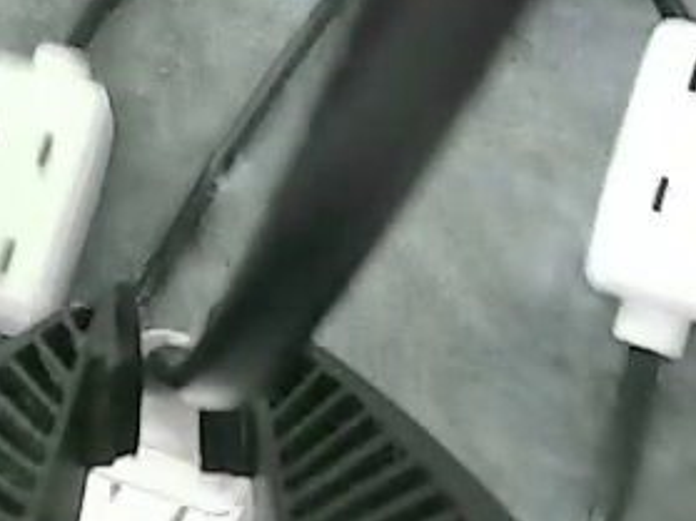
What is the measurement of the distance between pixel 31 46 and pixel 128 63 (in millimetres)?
23

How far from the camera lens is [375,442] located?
10.6 centimetres

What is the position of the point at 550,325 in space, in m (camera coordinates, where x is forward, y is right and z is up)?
(0.217, 0.038, -0.012)

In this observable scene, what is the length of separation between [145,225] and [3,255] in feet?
0.105

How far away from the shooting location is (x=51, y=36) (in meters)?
0.241

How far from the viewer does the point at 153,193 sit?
230 millimetres

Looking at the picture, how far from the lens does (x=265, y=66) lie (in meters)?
0.235

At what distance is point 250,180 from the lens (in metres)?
0.229

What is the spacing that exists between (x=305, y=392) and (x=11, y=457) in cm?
2.9

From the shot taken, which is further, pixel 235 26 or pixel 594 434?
pixel 235 26

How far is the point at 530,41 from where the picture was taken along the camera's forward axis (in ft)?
0.761

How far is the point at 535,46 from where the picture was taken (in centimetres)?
23.1

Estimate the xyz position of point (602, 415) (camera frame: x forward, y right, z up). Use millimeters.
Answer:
(212, 46, -28)

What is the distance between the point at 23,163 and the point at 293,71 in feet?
0.196

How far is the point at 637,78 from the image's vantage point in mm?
206

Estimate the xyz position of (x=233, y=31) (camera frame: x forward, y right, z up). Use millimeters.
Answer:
(238, -25, 49)

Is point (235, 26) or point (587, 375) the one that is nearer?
point (587, 375)

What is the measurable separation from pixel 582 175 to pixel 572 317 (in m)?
0.028

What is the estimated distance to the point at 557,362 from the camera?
0.215m

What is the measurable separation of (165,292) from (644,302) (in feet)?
0.296
